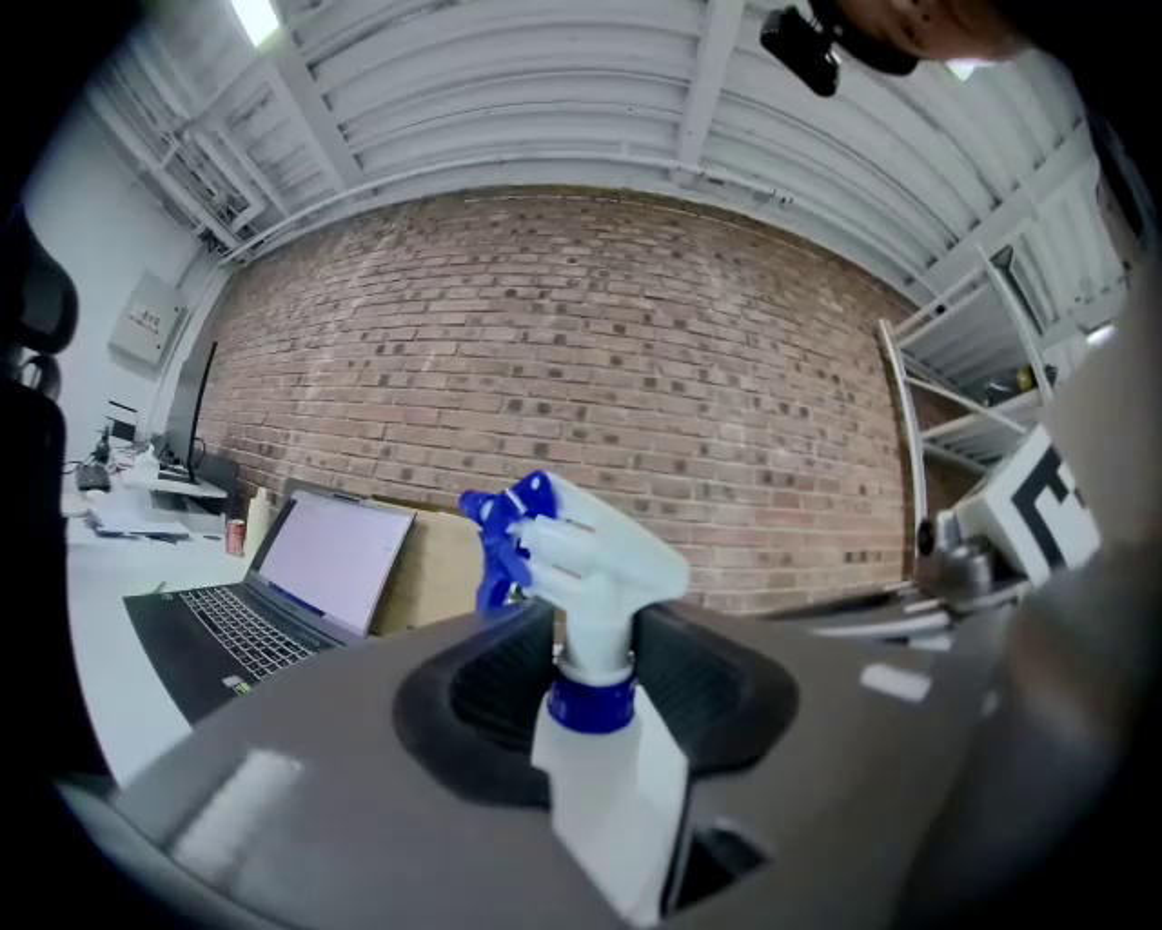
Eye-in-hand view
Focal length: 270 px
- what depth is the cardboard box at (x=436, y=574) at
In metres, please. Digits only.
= 0.42
